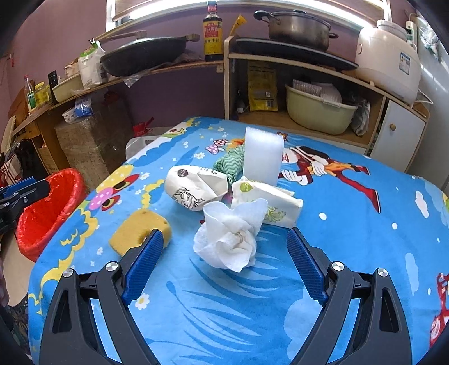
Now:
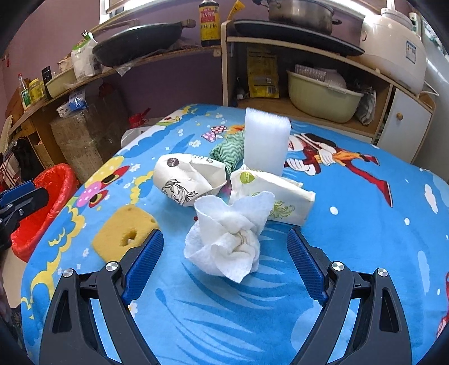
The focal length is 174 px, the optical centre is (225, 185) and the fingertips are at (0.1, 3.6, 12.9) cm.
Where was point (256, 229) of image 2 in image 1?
[253, 230]
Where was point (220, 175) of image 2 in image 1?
[223, 185]
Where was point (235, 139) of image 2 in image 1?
[236, 153]
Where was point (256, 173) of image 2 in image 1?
[254, 184]
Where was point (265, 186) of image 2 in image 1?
[261, 194]
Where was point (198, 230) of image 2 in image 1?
[205, 231]
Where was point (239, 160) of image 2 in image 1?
[239, 171]
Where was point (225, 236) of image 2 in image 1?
[228, 235]
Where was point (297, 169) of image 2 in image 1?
[291, 179]
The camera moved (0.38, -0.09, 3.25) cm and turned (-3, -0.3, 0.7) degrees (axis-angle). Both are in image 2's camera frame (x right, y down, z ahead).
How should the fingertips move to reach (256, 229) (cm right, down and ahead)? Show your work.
Match in image 1: (253, 230)
Lens distortion: small
With the camera's turn undone = (253, 230) rotated by (3, 0.3, -0.7) degrees = (254, 220)
Parallax in y = 220 - 229 = -9 px, too small to triangulate
Estimated depth ≈ 14.4 cm
Right of the camera ≈ 2.6 cm
Down from the camera ≈ 3.8 cm
From the fingertips = (right, down, depth) - fingertips = (2.6, 3.8, 14.4) - (0.1, 3.6, 12.9) = (2.5, 0.2, 1.5) cm
Between the fingers? maybe
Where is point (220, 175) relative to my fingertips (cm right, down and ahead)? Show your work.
Match in image 1: (223, 185)
Lens distortion: small
With the camera's turn undone = (223, 185) rotated by (3, 0.3, -0.7) degrees = (224, 176)
Parallax in x = 224 - 220 = 4 px, too small to triangulate
Estimated depth ≈ 20.4 cm
Right of the camera = (x - centre x) × depth / focal length = (220 - 225) × 20.4 / 174 = -0.6 cm
Down from the camera = (y - centre y) × depth / focal length = (175 - 185) × 20.4 / 174 = -1.2 cm
From the fingertips = (right, down, depth) - fingertips = (-0.6, -1.2, 20.4) - (0.1, 3.6, 12.9) = (-0.7, -4.8, 7.5) cm
Between the fingers? no
